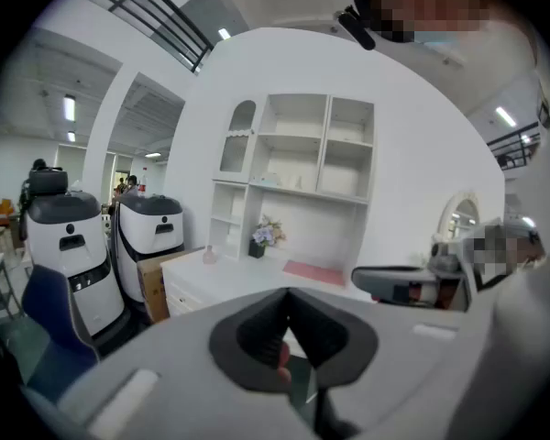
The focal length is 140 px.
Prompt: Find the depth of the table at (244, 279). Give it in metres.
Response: Looks like 0.685 metres.

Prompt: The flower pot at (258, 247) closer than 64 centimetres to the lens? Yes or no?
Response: No.

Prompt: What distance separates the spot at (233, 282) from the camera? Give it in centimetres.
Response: 63.9 centimetres.

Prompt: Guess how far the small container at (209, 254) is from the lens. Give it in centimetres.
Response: It's about 76.7 centimetres away.

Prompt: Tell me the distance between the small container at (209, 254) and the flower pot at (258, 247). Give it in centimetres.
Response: ~32.9 centimetres

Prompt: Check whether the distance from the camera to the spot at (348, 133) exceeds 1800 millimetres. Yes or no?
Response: No.

